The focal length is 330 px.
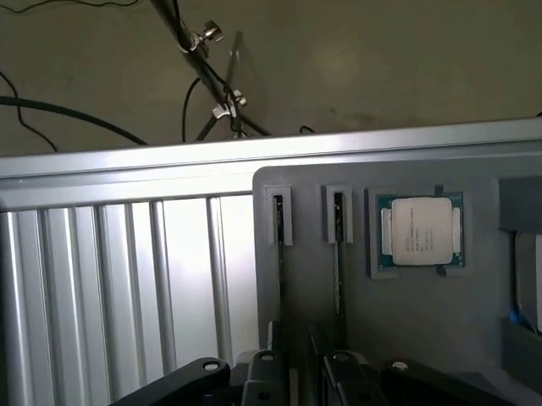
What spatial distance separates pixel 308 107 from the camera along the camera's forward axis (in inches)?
42.34

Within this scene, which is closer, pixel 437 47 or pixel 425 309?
pixel 425 309

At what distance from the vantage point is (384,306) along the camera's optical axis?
8.66 inches

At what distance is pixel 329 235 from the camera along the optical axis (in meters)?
0.201

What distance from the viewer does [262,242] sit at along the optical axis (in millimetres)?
219

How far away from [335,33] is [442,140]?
1.002 metres

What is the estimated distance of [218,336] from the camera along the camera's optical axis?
0.228 metres

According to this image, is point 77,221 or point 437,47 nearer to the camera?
point 77,221

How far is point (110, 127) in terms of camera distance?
414 mm

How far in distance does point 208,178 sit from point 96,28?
3.725 feet

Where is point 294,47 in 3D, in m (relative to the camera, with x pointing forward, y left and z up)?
(1.075, -0.077, 0.516)

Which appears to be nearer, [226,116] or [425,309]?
[425,309]

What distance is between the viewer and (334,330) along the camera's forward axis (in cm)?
21.9

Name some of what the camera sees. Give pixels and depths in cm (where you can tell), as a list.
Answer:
- ram (278,254): 20.5 cm
- ribbed metal table (102,279): 22.8 cm
- grey tray (407,329): 22.1 cm
- dark cable (69,112)
- square processor chip (422,233): 20.6 cm
- stand leg (207,67): 45.6 cm

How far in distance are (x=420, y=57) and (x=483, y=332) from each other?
1.088m

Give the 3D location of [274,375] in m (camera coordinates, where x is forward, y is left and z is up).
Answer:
(0.095, -0.001, -0.048)

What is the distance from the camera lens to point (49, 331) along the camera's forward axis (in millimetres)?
228

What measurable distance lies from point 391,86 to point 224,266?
3.426ft
